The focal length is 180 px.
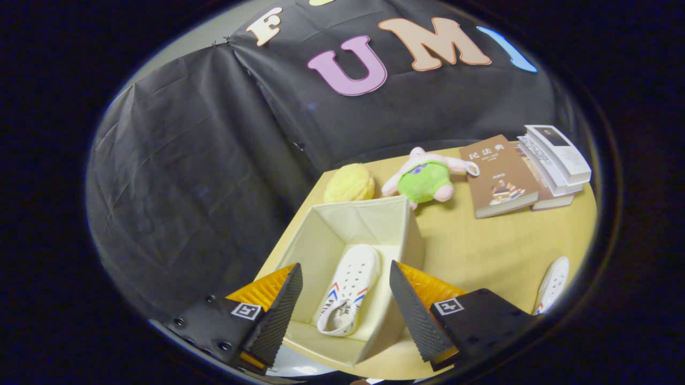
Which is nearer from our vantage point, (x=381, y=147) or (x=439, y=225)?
(x=439, y=225)

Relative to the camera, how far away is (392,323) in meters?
0.154

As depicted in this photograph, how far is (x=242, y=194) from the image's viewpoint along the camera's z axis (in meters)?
0.680

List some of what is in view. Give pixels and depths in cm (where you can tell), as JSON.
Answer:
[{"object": "storage box", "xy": [399, 228]}, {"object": "brown book", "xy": [501, 177]}, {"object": "bench", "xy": [481, 251], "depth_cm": 26.1}]

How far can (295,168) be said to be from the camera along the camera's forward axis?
36.31 inches

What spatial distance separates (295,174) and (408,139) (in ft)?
2.029

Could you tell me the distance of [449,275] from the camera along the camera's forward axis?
10.55 inches

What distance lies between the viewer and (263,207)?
0.762m

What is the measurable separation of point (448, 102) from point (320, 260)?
0.770m

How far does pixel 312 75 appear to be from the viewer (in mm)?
608

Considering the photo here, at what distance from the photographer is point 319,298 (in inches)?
12.75

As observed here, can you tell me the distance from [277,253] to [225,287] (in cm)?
34.6

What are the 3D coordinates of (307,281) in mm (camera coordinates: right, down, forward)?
(-78, 188, 309)

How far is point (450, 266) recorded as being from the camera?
0.280 metres

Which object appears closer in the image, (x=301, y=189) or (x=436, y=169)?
(x=436, y=169)

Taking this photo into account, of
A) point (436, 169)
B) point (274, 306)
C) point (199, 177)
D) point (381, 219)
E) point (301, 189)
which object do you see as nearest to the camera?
point (274, 306)

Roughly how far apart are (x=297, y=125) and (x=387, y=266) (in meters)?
0.850

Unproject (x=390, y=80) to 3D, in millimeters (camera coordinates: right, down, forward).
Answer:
(178, -552, 535)
